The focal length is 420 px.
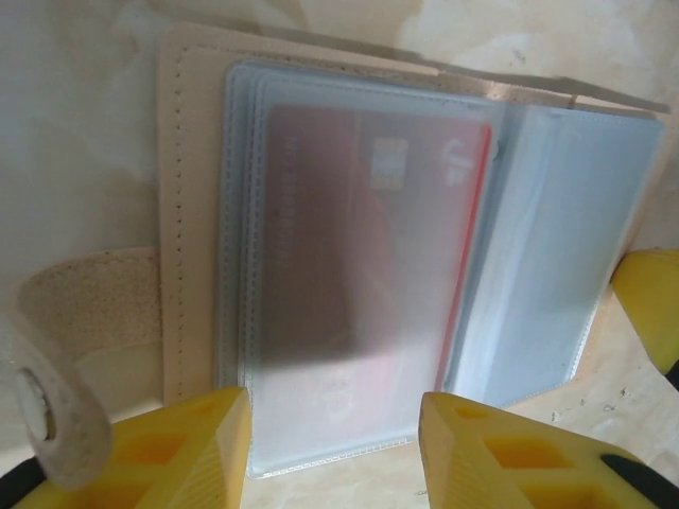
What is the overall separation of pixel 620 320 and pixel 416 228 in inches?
4.96

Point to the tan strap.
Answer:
(64, 318)

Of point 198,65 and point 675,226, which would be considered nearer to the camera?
point 198,65

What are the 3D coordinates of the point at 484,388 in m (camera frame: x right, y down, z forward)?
(0.052, 0.045, 0.143)

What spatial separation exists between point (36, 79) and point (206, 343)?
58 mm

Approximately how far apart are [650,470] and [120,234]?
97 millimetres

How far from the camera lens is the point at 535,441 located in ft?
0.230

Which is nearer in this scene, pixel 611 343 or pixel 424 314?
pixel 424 314

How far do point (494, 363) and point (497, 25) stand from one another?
3.99 inches

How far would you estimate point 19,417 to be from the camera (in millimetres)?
85

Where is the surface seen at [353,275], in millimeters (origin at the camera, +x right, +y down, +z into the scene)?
(5, 4, 96)

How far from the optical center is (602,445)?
0.218 ft

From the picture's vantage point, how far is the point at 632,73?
0.124 meters

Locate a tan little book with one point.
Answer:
(191, 159)

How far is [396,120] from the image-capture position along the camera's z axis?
88 millimetres

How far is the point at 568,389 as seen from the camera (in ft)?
0.567

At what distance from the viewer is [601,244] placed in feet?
0.468

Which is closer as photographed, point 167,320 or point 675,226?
point 167,320

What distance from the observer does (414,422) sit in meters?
0.129
